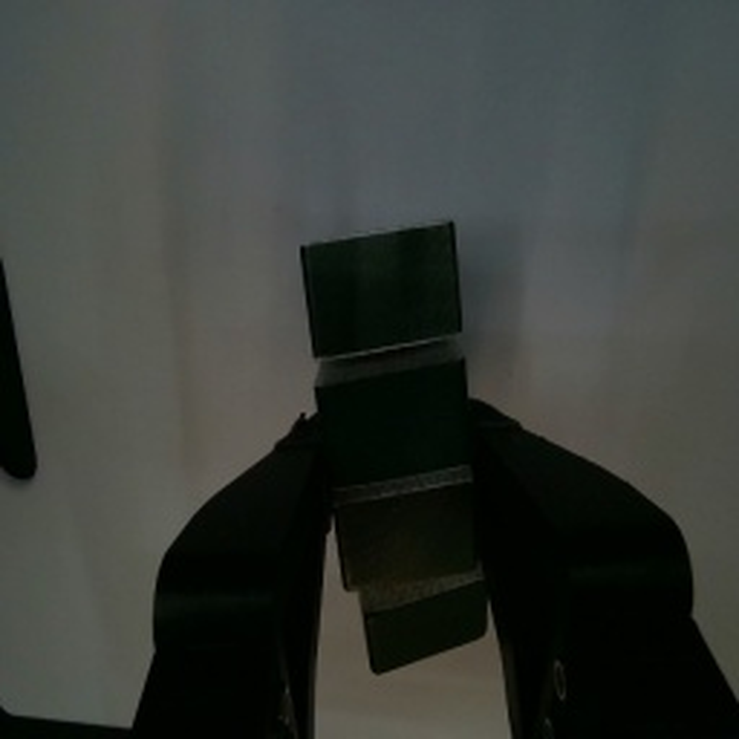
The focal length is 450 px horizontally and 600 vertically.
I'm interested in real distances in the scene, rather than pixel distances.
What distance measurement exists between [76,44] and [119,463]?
0.346 ft

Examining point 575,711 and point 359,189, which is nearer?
point 575,711

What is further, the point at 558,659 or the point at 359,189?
the point at 359,189

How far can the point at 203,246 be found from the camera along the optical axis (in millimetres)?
148

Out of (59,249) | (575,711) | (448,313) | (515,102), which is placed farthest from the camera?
(59,249)

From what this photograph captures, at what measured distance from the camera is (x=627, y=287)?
13.7cm

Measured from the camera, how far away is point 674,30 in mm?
123

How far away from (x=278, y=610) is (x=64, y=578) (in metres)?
0.16

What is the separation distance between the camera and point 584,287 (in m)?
0.14

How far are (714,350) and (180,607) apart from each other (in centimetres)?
15.5

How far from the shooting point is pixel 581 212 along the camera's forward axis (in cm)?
13.5

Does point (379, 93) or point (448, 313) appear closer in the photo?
point (448, 313)

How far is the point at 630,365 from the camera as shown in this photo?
0.464 ft

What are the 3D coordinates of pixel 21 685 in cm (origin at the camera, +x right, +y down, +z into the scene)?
(-15.1, 10.1, 19.2)

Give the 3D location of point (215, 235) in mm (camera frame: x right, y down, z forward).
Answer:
(-52, -33, 147)

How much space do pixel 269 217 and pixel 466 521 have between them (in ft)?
0.30

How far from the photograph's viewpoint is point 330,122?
0.451 ft

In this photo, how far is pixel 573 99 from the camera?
12.9 cm

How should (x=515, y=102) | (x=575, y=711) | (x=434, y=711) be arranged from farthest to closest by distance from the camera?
(x=434, y=711) > (x=515, y=102) > (x=575, y=711)

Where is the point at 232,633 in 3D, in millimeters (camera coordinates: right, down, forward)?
(-22, 31, 70)

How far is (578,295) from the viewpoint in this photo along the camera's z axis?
0.457 feet

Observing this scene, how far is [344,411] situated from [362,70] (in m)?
0.08

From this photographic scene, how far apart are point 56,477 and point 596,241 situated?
0.656 ft
